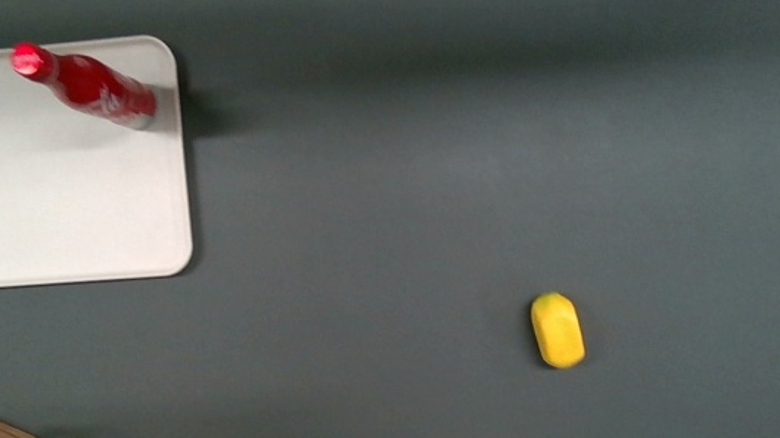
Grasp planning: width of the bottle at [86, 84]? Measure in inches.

Probably around 1.9 inches.

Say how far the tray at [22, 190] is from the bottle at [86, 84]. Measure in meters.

Roughly 0.221 meters in a straight line.

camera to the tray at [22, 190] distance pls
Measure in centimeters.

The tray at [22, 190] sits about 65.5 centimeters away.

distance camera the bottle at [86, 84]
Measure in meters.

Its depth is about 0.508 meters.

